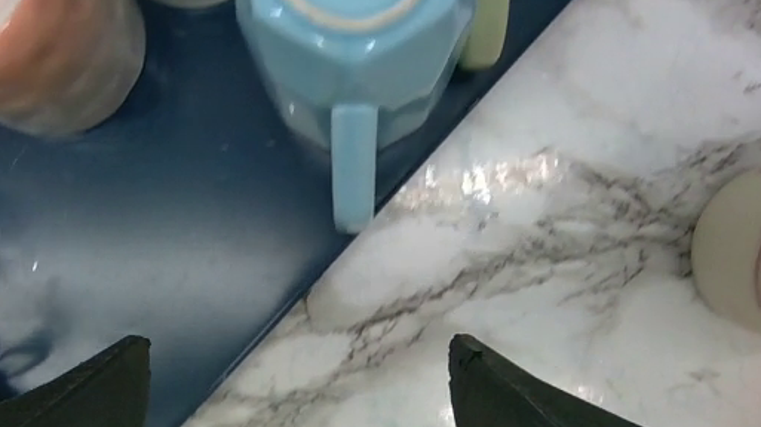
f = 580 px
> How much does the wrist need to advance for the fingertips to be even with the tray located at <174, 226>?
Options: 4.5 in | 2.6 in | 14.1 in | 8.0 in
4.5 in
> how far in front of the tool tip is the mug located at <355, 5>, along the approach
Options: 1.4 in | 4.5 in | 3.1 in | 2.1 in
3.1 in
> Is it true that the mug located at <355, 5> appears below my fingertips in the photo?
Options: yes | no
no
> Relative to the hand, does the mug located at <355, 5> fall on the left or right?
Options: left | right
right
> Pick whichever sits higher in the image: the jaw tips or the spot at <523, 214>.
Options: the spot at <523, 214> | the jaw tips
the spot at <523, 214>
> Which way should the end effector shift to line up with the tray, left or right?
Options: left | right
left
